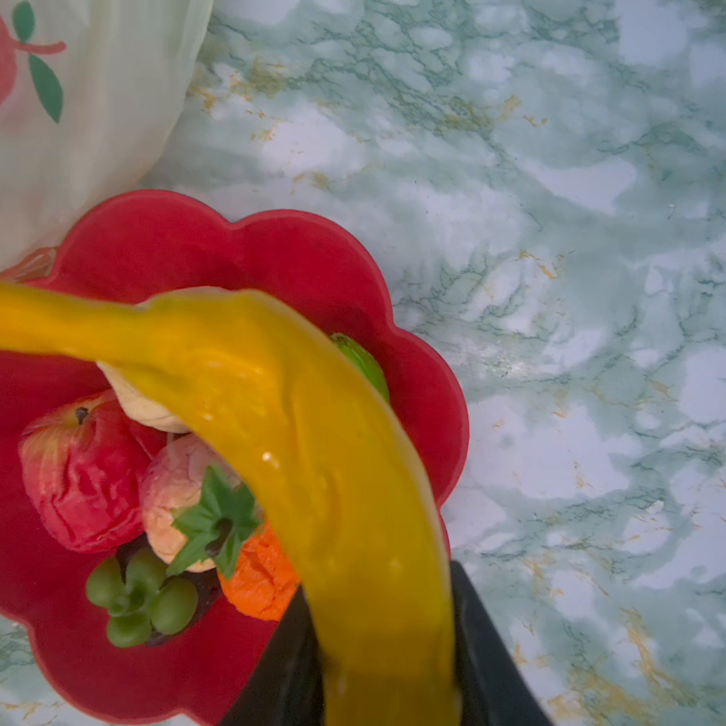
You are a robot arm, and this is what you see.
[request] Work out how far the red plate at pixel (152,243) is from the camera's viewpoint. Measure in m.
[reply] The depth is 0.198 m.
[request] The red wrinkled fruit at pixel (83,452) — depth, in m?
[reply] Close to 0.178 m.
